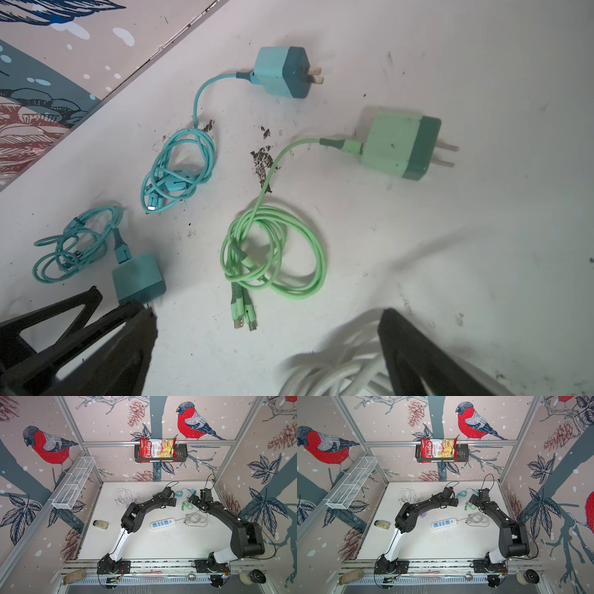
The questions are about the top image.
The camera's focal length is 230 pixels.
* **the mint green plug @ (402, 149) forward offset from the gripper tips along the tool axis:** 99 mm.
* **the mint green plug @ (402, 149) left or right of hand:** Right.
